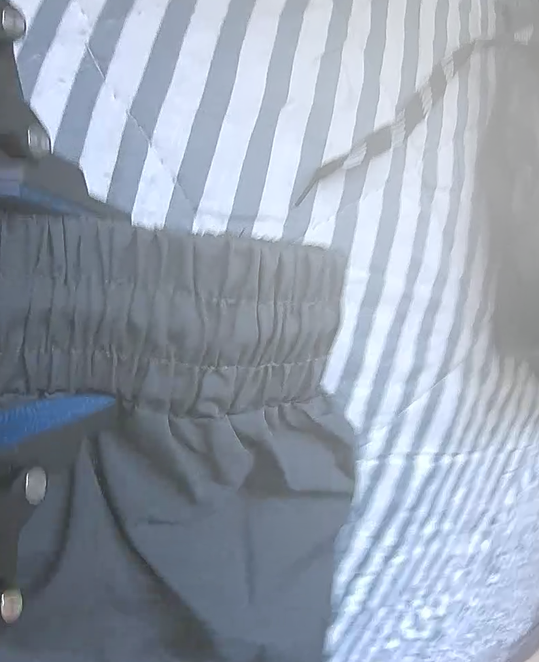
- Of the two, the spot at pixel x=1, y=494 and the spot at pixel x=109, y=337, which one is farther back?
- the spot at pixel x=109, y=337
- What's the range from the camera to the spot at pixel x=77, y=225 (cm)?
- 9.8 cm
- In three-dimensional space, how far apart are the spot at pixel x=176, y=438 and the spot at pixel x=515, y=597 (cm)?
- 76.2 cm
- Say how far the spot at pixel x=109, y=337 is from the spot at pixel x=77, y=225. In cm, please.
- 3.2 cm
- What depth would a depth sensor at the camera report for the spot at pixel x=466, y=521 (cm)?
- 35.8 cm
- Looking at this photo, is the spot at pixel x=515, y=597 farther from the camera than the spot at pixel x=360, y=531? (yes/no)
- yes
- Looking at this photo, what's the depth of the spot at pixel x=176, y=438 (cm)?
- 12.9 cm
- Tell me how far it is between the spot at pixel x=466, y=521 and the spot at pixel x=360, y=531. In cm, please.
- 15.6 cm
